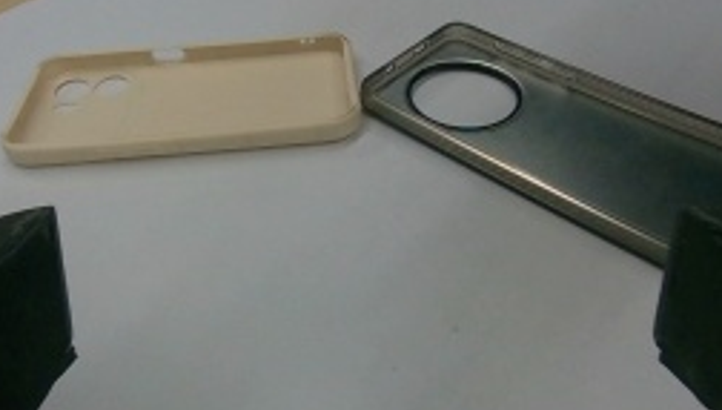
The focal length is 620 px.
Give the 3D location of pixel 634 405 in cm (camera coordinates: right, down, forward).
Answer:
(8.0, 5.9, 19.2)

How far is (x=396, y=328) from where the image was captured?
21.1cm

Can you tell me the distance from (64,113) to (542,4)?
272 mm

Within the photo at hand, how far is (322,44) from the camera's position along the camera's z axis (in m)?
0.33

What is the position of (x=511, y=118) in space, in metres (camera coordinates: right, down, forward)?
(0.068, -0.039, 0.289)

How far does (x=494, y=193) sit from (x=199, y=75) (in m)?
0.17

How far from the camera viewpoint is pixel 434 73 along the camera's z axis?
31.9 cm

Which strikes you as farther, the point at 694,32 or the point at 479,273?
the point at 694,32

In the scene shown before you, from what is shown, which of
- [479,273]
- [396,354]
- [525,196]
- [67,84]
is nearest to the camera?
[396,354]

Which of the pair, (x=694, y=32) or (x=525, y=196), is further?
(x=694, y=32)

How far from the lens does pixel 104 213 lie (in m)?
0.25

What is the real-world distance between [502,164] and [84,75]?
22.4 centimetres

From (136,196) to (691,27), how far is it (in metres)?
0.30

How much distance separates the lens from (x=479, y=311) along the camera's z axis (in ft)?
0.71

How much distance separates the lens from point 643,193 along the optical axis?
25.5 cm

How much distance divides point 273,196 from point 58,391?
0.355ft

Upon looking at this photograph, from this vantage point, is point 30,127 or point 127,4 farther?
point 127,4

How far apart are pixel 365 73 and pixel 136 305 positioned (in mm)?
168

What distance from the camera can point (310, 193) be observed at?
0.26 meters

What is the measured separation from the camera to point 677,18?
35.0cm

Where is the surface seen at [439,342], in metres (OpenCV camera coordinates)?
(0.025, 0.045, 0.208)

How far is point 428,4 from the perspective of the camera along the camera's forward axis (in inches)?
14.61

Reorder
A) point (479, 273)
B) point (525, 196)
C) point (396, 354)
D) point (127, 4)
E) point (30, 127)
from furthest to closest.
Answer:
point (127, 4)
point (30, 127)
point (525, 196)
point (479, 273)
point (396, 354)
